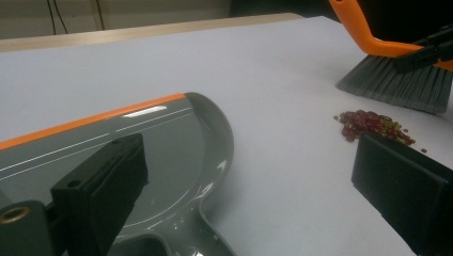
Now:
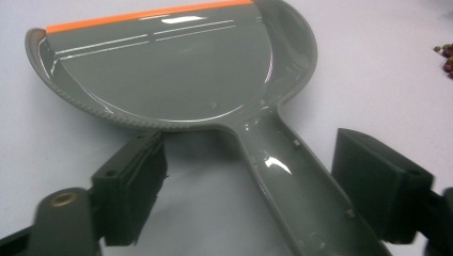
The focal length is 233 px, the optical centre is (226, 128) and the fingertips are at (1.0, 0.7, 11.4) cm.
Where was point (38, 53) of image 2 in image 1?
out of view
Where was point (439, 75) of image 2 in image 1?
[339, 139]
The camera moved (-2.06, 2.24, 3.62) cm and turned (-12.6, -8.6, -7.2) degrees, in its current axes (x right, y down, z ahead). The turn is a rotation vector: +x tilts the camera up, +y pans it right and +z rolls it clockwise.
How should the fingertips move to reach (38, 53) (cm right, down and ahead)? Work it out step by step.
Same point in image 1: out of view, so can't triangulate
Depth ≈ 14.8 cm
Right of the camera ≈ -12.1 cm
Down from the camera ≈ -4.8 cm
From the fingertips = (right, down, depth) − fingertips = (-12.1, -4.8, 14.8) − (1.0, 0.7, 11.4) = (-13.1, -5.5, 3.4) cm
Would the fingertips close on that exact spot? no
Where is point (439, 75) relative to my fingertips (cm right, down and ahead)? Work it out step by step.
Same point in image 1: (339, 139)
Lens distortion: small
Corrected for the turn = (339, 139) rotated by (12.6, 8.6, 7.2) degrees = (388, 104)
Disparity in x = 388 − 439 = -51 px
Pixels from centre = 388 − 226 = 162 px
Depth = (focal length × move right − pixels from centre × move ahead) ÷ disparity = (233 × (-2.06) − 162 × 3.62) ÷ (-51) = (-479.98 − 586.44) ÷ (-51) = -1066.42 ÷ (-51) = 20.9 cm
Right of the camera ≈ 19.3 cm
Down from the camera ≈ -4.8 cm
From the fingertips = (right, down, depth) − fingertips = (19.3, -4.8, 20.9) − (1.0, 0.7, 11.4) = (18.3, -5.5, 9.5) cm
Would the fingertips close on that exact spot? no
